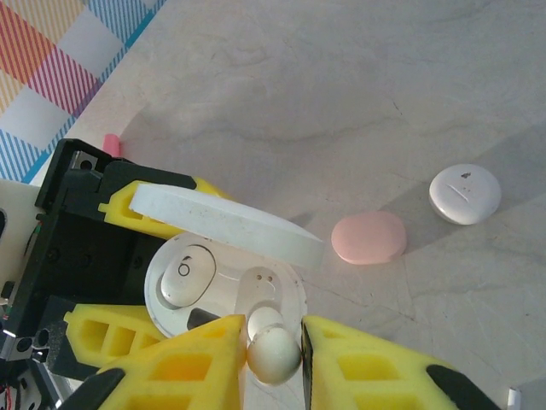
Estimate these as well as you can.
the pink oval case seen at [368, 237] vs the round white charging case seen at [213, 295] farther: The pink oval case.
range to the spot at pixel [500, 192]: 251 mm.
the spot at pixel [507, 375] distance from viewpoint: 221 mm.
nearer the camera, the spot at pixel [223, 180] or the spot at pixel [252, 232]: The spot at pixel [252, 232].
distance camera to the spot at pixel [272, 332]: 93 mm.
